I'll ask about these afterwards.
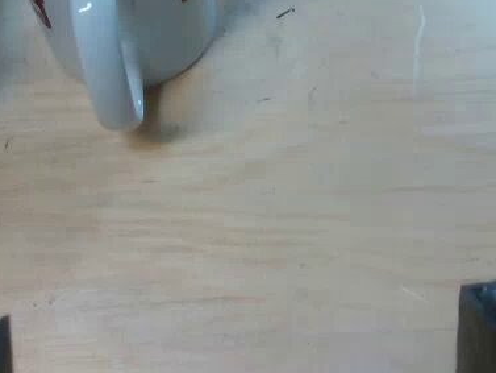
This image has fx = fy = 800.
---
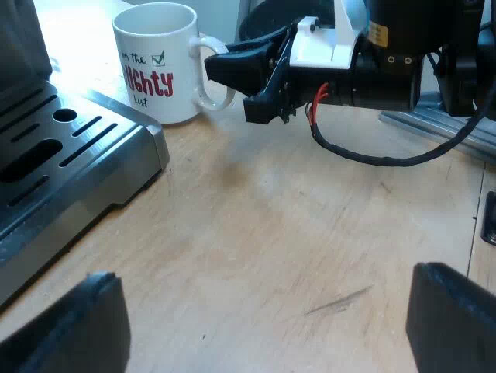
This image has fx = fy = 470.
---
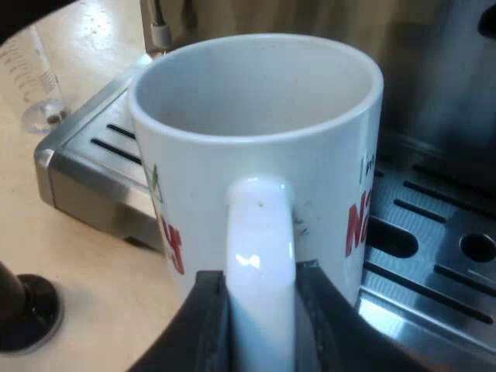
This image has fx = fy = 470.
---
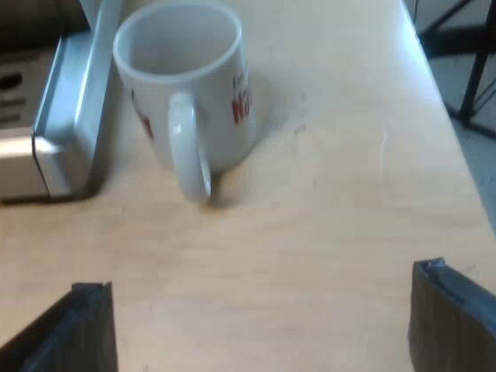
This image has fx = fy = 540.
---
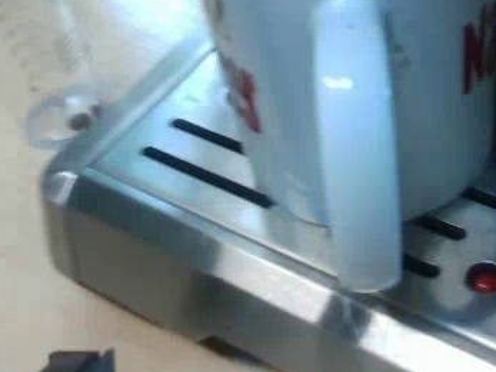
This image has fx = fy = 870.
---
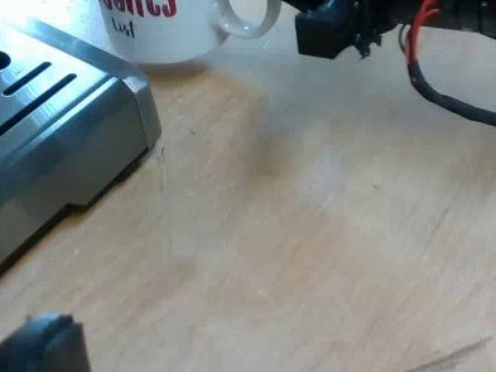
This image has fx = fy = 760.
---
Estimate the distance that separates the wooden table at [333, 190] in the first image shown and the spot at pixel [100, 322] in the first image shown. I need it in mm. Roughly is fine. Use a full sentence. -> The Euclidean distance from the wooden table at [333, 190] in the first image shown to the spot at pixel [100, 322] in the first image shown measures 105 millimetres.
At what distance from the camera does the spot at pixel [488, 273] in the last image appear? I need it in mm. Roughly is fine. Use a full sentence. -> The distance from the camera to the spot at pixel [488, 273] in the last image is 420 millimetres.
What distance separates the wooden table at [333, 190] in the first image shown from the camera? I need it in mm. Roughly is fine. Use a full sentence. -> The wooden table at [333, 190] in the first image shown sits 325 millimetres from the camera.
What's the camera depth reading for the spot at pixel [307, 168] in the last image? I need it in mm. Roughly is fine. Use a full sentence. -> The spot at pixel [307, 168] in the last image has a depth from the camera of 464 millimetres.
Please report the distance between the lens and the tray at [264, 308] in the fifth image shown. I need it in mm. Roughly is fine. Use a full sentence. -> The camera is separated from the tray at [264, 308] in the fifth image shown by 256 millimetres.
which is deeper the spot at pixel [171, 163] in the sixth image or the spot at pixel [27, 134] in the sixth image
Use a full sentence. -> Of the two, the spot at pixel [171, 163] in the sixth image and the spot at pixel [27, 134] in the sixth image, the farther is the spot at pixel [171, 163] in the sixth image.
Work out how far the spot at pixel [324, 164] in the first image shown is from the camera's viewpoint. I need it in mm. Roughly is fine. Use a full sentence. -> The distance between the lens and the spot at pixel [324, 164] in the first image shown is 333 millimetres.
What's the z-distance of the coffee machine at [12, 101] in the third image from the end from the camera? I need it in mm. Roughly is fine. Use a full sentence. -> Seen from the camera, the coffee machine at [12, 101] in the third image from the end lies at a depth of 373 millimetres.
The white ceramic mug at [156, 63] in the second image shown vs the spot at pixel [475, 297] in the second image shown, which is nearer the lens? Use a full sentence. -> In the comparison between the white ceramic mug at [156, 63] in the second image shown and the spot at pixel [475, 297] in the second image shown, the closer to the camera is the spot at pixel [475, 297] in the second image shown.
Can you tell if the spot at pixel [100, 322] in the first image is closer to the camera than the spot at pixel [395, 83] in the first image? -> Yes.
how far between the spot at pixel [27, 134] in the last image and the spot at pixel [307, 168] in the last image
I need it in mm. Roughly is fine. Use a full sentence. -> From the spot at pixel [27, 134] in the last image to the spot at pixel [307, 168] in the last image it is 169 millimetres.
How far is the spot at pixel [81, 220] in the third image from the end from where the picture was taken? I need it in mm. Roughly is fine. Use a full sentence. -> The camera's distance to the spot at pixel [81, 220] in the third image from the end comes out to 374 millimetres.
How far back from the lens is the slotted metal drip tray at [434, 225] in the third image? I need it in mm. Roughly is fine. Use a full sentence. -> From where the picture was taken, the slotted metal drip tray at [434, 225] in the third image is about 264 millimetres away.
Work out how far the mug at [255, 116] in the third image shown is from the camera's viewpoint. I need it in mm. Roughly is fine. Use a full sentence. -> The mug at [255, 116] in the third image shown lies at roughly 195 millimetres from the camera.
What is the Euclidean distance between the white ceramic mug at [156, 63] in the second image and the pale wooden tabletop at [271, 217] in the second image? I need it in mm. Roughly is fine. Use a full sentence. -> The distance of the white ceramic mug at [156, 63] in the second image from the pale wooden tabletop at [271, 217] in the second image is about 177 millimetres.
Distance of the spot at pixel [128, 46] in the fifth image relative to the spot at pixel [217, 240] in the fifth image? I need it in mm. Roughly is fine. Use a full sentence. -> The spot at pixel [217, 240] in the fifth image and the spot at pixel [128, 46] in the fifth image are 204 millimetres apart.
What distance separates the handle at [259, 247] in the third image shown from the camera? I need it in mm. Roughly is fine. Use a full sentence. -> The range from the camera to the handle at [259, 247] in the third image shown is 107 millimetres.
